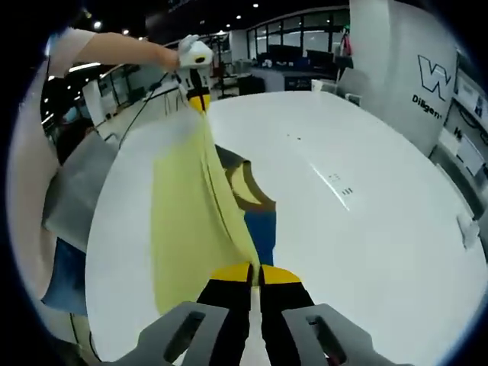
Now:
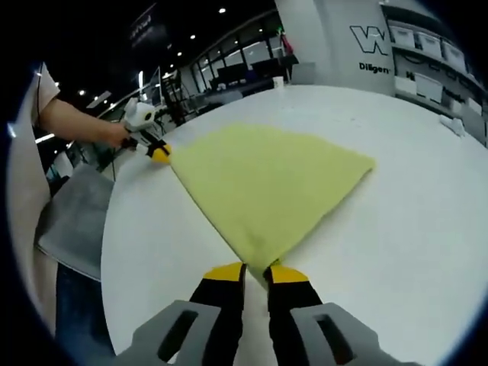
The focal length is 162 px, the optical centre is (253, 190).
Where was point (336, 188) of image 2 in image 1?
hidden
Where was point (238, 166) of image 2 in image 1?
[188, 214]
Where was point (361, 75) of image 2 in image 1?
[410, 107]
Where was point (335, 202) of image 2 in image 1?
hidden
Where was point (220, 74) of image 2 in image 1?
[271, 50]
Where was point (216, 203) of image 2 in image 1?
[159, 244]
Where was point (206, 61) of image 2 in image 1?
[264, 31]
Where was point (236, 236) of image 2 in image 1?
[158, 279]
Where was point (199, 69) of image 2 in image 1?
[255, 36]
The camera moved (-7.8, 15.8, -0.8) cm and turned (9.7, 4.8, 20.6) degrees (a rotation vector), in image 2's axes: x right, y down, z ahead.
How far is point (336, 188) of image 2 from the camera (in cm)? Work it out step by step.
Same point in image 1: hidden, so can't triangulate
Depth ~ 15.9 cm
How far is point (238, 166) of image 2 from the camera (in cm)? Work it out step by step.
Same point in image 1: (188, 214)
Lens distortion: small
With the camera's turn undone = (188, 214) rotated by (-9.7, -4.8, -20.6) degrees = (187, 270)
Disparity in y = 270 - 166 = 104 px
Pixels from centre = 270 - 190 = 80 px
Depth = (focal length * move down - pixels from centre * move ahead) / disparity = (162 * 15.8 - 80 * (-0.8)) / 104 = (2559.6 - (-64)) / 104 = 2623.6 / 104 = 25.2 cm
